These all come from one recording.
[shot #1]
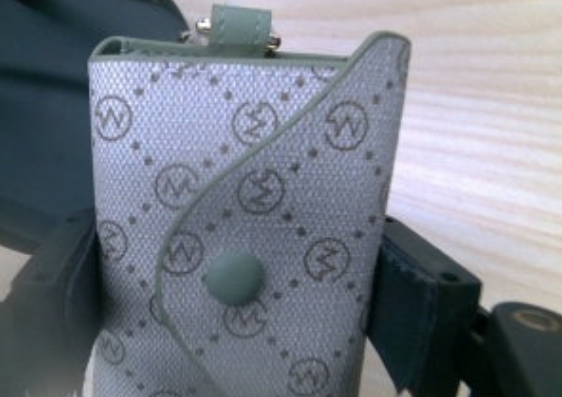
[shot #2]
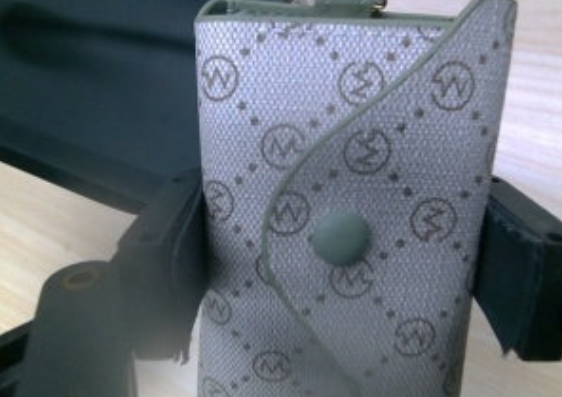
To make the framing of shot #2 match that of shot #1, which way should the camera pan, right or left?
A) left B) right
B) right
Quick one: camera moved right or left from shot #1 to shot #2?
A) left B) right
A) left
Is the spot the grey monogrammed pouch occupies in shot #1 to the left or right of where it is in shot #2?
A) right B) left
B) left
